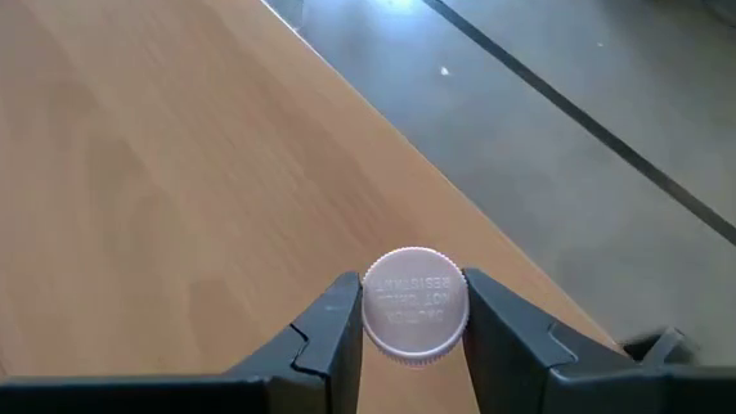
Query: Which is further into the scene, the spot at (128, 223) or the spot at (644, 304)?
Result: The spot at (644, 304).
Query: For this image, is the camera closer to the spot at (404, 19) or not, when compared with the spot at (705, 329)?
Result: nope
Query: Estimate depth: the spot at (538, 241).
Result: The depth is 1.34 m.
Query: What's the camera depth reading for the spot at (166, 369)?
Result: Its depth is about 0.16 m.
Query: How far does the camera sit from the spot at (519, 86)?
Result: Depth: 1.69 m.
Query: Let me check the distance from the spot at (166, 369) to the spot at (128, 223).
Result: Around 0.07 m, point to point.
